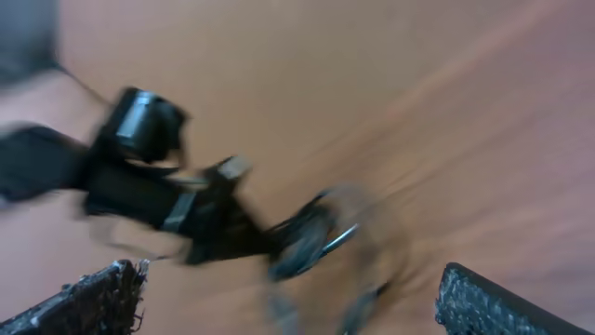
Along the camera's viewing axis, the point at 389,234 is 37.1cm out.
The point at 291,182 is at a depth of 81.9cm.
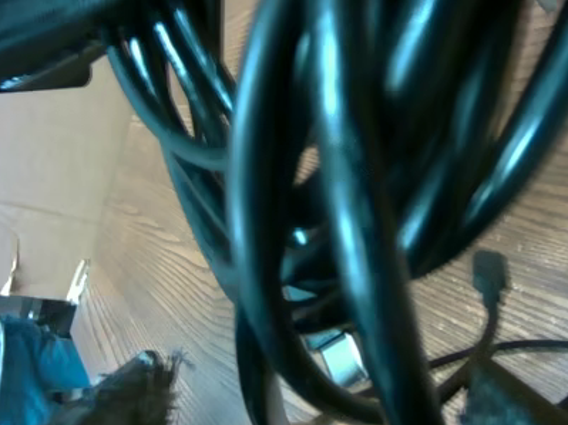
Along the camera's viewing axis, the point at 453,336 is 24.1cm out.
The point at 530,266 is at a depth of 21.5cm.
